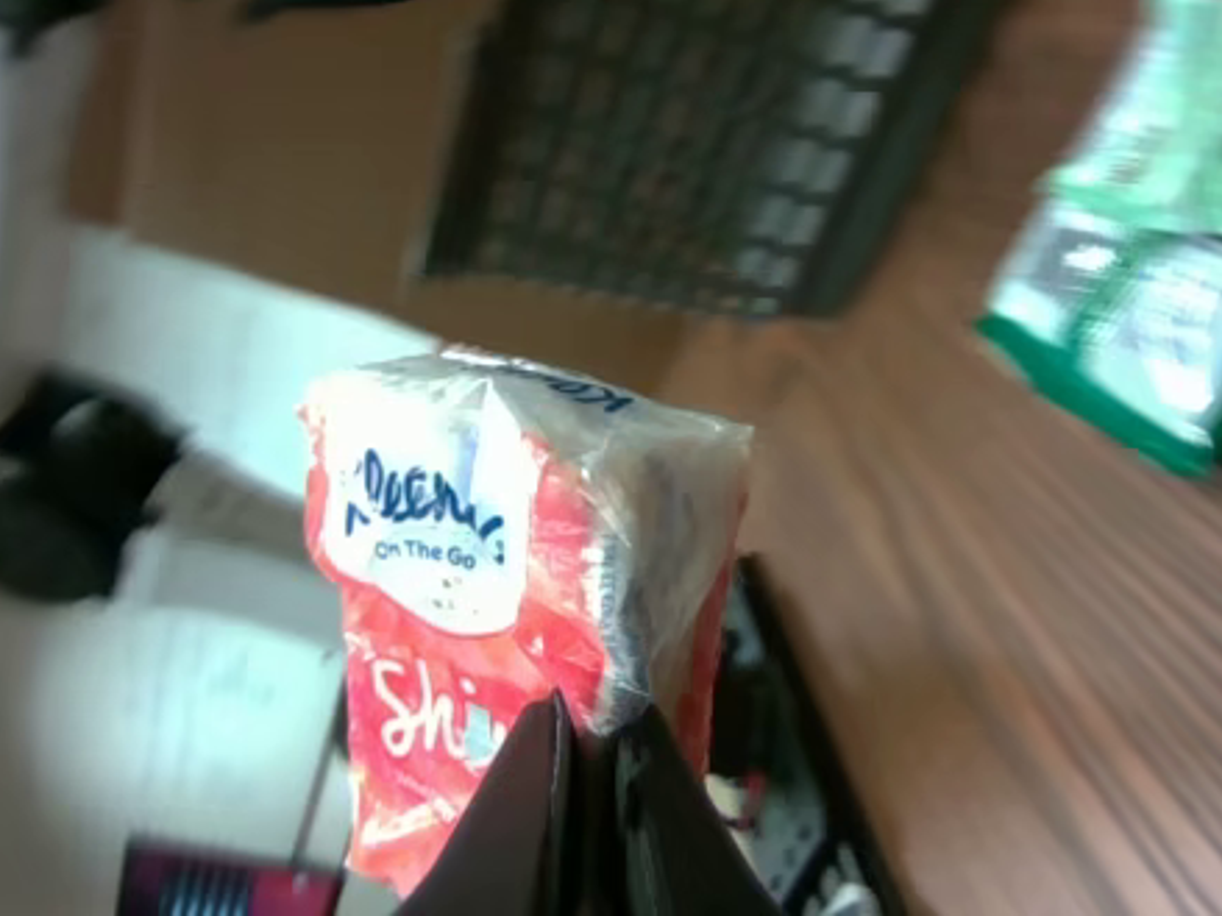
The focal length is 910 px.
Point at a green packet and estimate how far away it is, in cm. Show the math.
Position in the image: (1156, 371)
Edge pixels: (1085, 418), (1183, 237)
Apparent size = sqrt((1183 - 1085)^2 + (418 - 237)^2) = 206 px
Actual size: about 7.1 cm
Distance from the camera = focal length * actual size / apparent size = 910 * 7.1 / 206 = 31.4 cm
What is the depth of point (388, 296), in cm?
98.3
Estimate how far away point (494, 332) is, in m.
0.986
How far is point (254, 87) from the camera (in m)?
0.903
